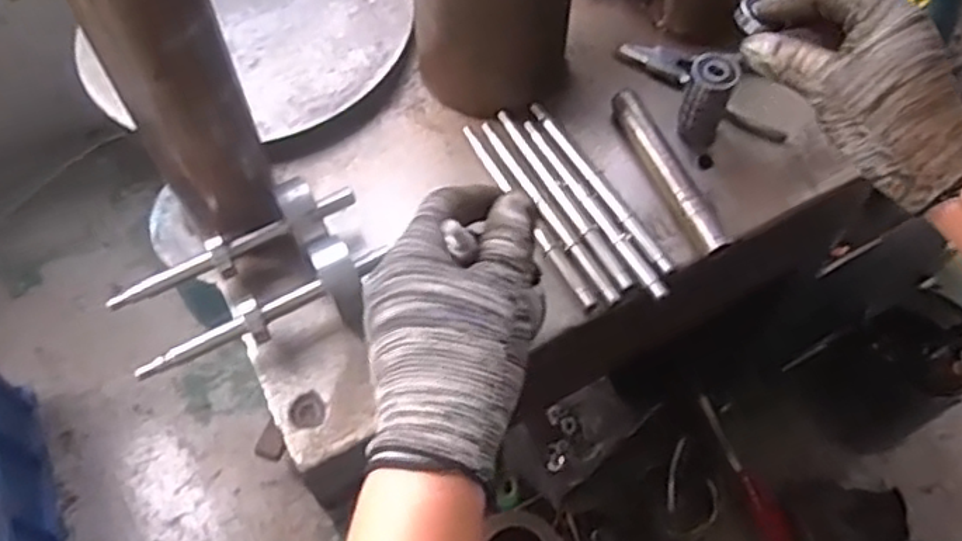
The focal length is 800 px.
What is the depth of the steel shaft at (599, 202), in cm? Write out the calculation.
Endpoints: (534, 113), (665, 286)
True span ≈ 14.8 cm
Span in pixels = sqrt((665 - 534)^2 + (286 - 113)^2) = 217 px
Depth = focal length * true span / span in pixels = 800 * 14.8 / 217 = 54.6 cm
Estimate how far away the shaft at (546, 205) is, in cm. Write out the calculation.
Endpoints: (483, 123), (611, 306)
True span ≈ 15.1 cm
Span in pixels = sqrt((611 - 483)^2 + (306 - 123)^2) = 223 px
Depth = focal length * true span / span in pixels = 800 * 15.1 / 223 = 54.2 cm
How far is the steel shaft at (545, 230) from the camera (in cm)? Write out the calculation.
Endpoints: (476, 127), (601, 308)
True span ≈ 14.9 cm
Span in pixels = sqrt((601 - 476)^2 + (308 - 127)^2) = 220 px
Depth = focal length * true span / span in pixels = 800 * 14.9 / 220 = 54.2 cm
